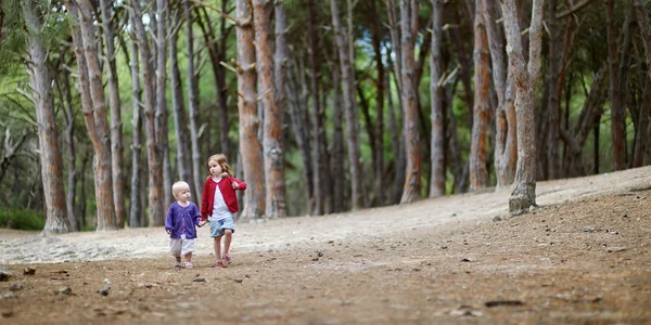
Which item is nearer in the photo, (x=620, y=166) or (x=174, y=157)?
(x=620, y=166)

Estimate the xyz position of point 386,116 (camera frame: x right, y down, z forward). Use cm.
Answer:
(307, -231, 4019)

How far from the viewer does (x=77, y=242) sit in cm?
1554

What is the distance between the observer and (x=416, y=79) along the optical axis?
2533cm

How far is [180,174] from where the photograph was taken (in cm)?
2492

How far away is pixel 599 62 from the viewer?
91.9 feet

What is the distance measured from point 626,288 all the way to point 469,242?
485cm

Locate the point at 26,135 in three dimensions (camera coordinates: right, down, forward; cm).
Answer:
(-1164, -104, 3122)

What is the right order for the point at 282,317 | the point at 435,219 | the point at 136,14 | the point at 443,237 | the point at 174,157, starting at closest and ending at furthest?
the point at 282,317, the point at 443,237, the point at 435,219, the point at 136,14, the point at 174,157

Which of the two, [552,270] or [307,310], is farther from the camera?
[552,270]

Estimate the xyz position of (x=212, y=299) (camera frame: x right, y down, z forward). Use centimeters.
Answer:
(-84, 101, 591)

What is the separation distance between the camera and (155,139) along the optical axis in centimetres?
2177

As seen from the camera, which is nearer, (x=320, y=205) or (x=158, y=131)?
(x=158, y=131)

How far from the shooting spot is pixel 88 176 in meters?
39.2

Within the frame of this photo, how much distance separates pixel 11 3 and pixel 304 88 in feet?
69.9

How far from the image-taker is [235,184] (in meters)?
9.37

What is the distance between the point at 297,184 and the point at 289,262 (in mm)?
32977

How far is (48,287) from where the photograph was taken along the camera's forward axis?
7.01 meters

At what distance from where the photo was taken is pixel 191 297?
607 centimetres

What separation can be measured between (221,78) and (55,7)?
7.12 meters

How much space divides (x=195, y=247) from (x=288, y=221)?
5.00m

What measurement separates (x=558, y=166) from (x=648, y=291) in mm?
17461

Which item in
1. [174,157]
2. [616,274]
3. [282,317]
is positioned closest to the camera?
[282,317]
